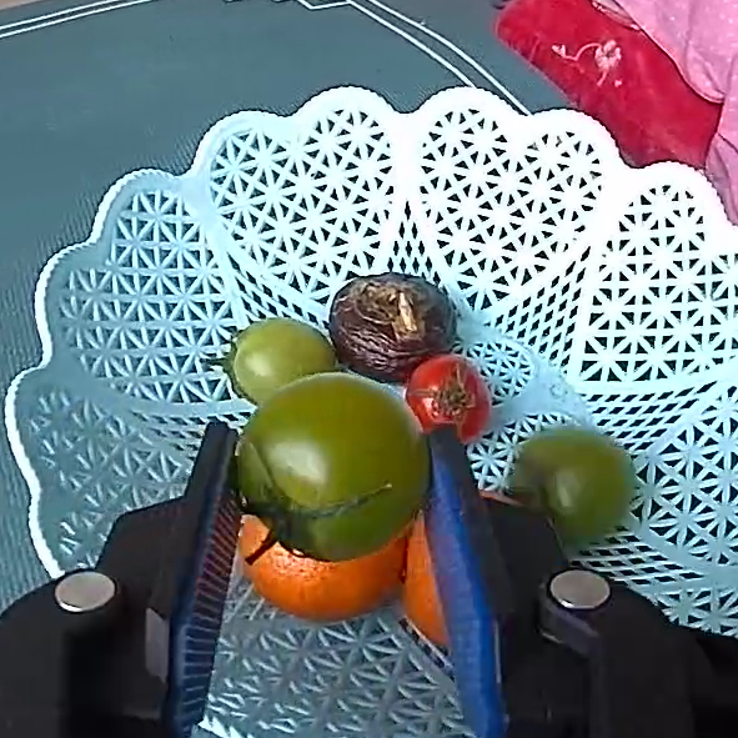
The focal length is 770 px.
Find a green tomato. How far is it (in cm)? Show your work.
Location: (331, 460)
Endpoints: (269, 398), (398, 532)
Span in the image = √((398 - 269)² + (532 - 398)²) = 186 px
Actual span ≈ 2.7 cm
Distance from the camera = focal length × actual span / span in the image = 770 × 2.7 / 186 = 11.2 cm
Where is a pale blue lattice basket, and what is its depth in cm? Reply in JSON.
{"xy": [608, 296], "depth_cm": 24.4}
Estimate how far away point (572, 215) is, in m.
0.25
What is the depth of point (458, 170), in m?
0.26
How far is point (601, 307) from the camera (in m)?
0.24
